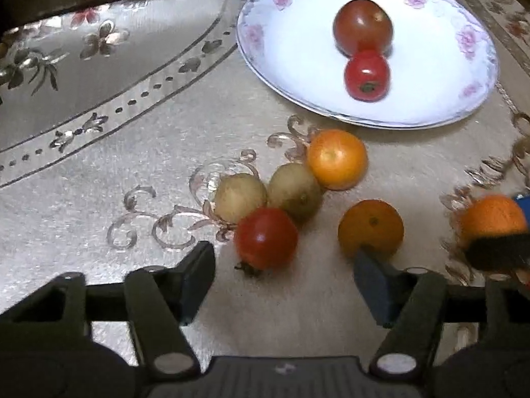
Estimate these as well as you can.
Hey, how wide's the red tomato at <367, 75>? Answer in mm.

Approx. 29 mm

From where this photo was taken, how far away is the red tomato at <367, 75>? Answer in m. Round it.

Approx. 0.22 m

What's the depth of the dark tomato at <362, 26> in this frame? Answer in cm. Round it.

Approx. 23 cm

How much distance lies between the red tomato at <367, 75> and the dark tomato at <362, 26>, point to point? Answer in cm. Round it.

Approx. 4 cm

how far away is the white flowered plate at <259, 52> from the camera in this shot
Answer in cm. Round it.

Approx. 24 cm

